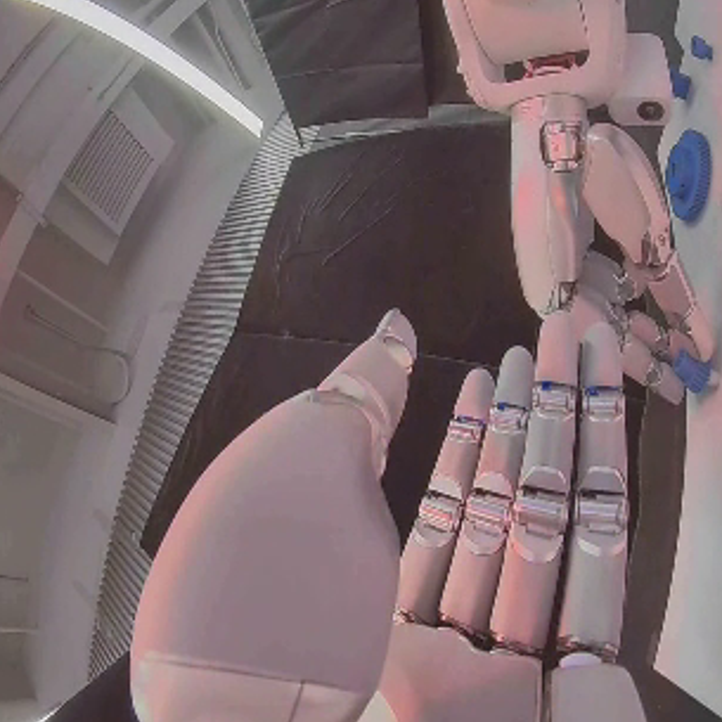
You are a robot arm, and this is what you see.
Question: I'm wondering how far pixel x=164, y=304 is from pixel x=150, y=339. Report lengths in m. Leave out the unit.
Answer: 0.17

Question: How far back from the lens is pixel x=405, y=136 in m? Leave out the unit.
Answer: 1.16

Question: What is the direct line distance between pixel x=405, y=136 and pixel x=292, y=166 in m? Leave out the unit.
Answer: 0.55

Question: Between pixel x=289, y=273 and pixel x=164, y=304, which is at greater depth?
Answer: pixel x=164, y=304

